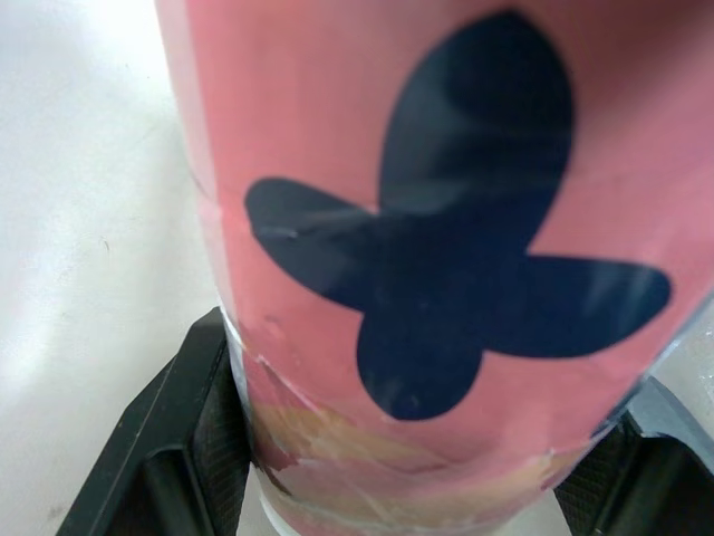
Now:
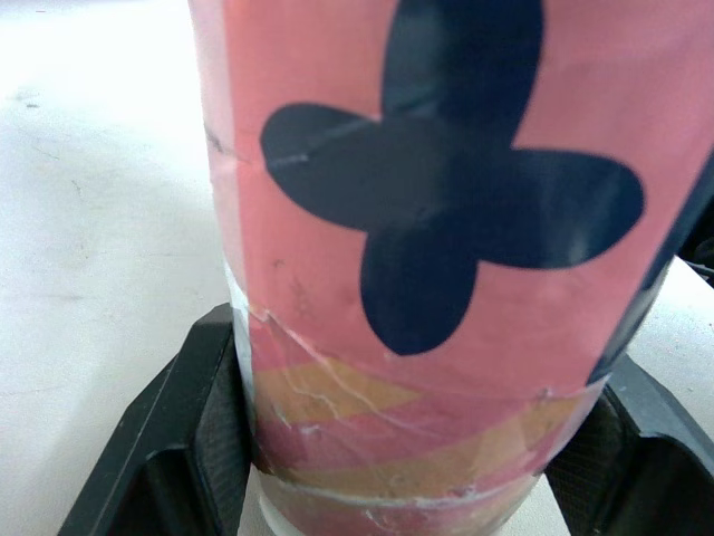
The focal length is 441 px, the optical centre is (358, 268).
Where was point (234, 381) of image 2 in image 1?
on the gripper
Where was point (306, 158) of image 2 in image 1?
moved
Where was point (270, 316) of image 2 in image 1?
moved
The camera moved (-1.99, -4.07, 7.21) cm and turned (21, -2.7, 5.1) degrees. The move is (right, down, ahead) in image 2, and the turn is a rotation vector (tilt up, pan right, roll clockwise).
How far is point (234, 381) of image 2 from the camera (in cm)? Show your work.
Match in image 1: it moves with the camera, so can't triangulate
Estimated depth ≈ 6.9 cm
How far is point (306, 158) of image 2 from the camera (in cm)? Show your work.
Match in image 1: it moved, so can't triangulate
Estimated depth ≈ 4.8 cm
